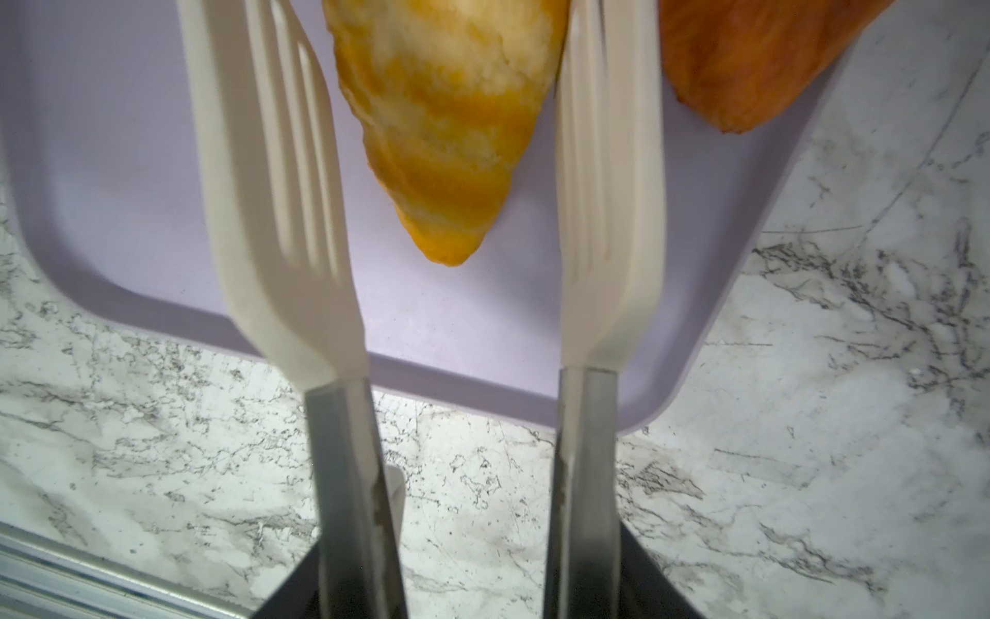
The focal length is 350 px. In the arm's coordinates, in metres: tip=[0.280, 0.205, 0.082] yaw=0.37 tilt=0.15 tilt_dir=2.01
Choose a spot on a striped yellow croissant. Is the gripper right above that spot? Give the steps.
Striped yellow croissant: pixel (445, 67)
Spot straight below the gripper: (478, 366)
Offset right in the picture ≈ -0.007 m
Offset up in the picture ≈ 0.099 m
Picture right, in the arm's axes = (cos(yaw), sin(yaw)) = (cos(0.37), sin(0.37)) = (0.932, 0.362)
Picture up, in the arm's axes = (-sin(yaw), cos(yaw)) = (-0.362, 0.932)
Move = offset right × picture right + offset up × picture up = -0.007 × (0.932, 0.362) + 0.099 × (-0.362, 0.932) = (-0.042, 0.090) m
Target = tip + move = (0.280, 0.205) + (-0.042, 0.090) = (0.238, 0.295) m
Length of the move = √((-0.042)² + 0.090²) = 0.099 m
Lined up (within 0.02 m)? 0.099 ≥ 0.02, so no
